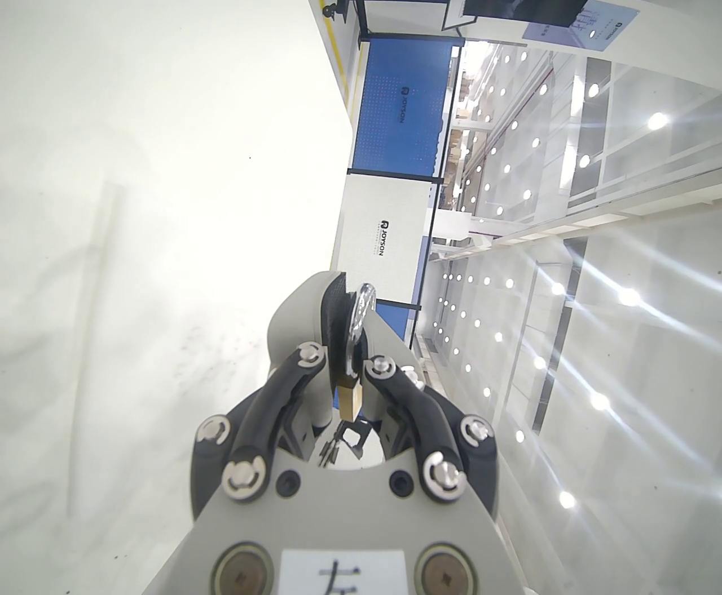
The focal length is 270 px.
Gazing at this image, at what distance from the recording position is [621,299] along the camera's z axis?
9.412 ft

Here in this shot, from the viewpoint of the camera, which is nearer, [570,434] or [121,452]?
[121,452]

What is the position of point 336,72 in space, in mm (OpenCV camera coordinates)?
(-124, -1971, 2281)

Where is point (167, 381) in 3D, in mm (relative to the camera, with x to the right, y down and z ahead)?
(-139, 63, 199)

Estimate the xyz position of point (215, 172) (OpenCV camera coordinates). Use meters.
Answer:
(-0.106, -0.098, 0.206)

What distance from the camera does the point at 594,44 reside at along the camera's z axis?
7.194 feet

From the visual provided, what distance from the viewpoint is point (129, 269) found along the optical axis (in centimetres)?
15.2

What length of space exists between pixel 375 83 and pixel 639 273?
345.1 centimetres

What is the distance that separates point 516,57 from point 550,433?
615.9cm

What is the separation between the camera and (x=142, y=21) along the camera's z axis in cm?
12.1

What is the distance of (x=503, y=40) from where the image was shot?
7.954ft

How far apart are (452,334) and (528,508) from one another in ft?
11.903

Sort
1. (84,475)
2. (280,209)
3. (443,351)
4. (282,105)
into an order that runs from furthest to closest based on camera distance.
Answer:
(443,351)
(280,209)
(282,105)
(84,475)

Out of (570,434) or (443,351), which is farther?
(443,351)

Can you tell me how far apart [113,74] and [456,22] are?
3.002 meters

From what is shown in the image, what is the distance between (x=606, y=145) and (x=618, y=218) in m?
0.922

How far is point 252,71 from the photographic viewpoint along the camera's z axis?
21.9 centimetres

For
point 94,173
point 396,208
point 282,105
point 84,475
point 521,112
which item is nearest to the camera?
point 94,173

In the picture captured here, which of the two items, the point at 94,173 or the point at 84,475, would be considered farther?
the point at 84,475

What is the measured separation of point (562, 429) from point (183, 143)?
474.6 cm

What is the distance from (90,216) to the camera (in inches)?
4.91

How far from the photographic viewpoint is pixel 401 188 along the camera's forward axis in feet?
9.277

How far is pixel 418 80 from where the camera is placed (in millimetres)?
2600
